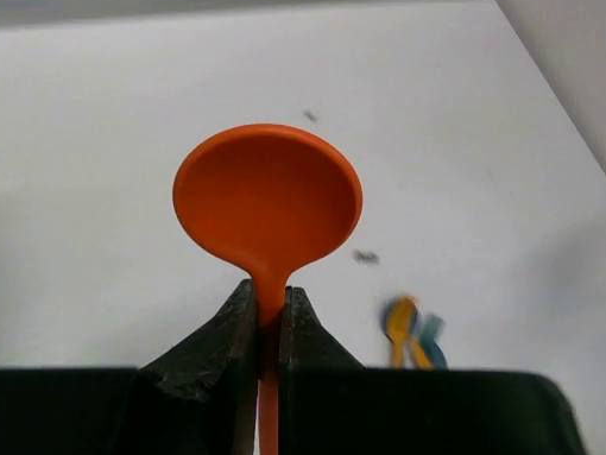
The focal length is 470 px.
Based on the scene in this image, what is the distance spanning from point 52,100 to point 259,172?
359 mm

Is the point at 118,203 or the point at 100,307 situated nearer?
the point at 100,307

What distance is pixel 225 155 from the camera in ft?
0.330

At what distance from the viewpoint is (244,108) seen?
48.1 cm

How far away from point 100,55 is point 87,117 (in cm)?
7.0

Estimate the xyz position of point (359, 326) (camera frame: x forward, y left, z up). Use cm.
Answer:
(44.5, -5.4, -9.4)

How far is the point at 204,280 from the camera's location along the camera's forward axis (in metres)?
0.390

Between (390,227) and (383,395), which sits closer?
(383,395)

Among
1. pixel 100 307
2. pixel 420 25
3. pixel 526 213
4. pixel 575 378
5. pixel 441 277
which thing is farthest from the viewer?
pixel 420 25

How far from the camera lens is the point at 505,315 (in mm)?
547

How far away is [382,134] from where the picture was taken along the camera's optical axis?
565 millimetres

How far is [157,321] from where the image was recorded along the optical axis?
0.359 meters

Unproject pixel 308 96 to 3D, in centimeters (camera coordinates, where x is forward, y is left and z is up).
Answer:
(53.1, -0.6, 14.7)

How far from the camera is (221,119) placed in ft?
1.518

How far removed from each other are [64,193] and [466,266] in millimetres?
427

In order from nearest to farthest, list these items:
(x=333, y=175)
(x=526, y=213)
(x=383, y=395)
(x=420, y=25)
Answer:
(x=383, y=395) < (x=333, y=175) < (x=526, y=213) < (x=420, y=25)

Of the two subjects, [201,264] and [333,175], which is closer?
[333,175]

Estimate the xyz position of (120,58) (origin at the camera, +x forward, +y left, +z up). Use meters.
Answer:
(0.435, 0.171, 0.158)

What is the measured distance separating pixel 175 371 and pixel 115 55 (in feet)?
1.411

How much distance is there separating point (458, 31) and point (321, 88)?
327 millimetres

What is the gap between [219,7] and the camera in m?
0.523

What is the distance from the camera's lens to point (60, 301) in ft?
1.088

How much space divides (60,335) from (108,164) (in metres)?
0.146
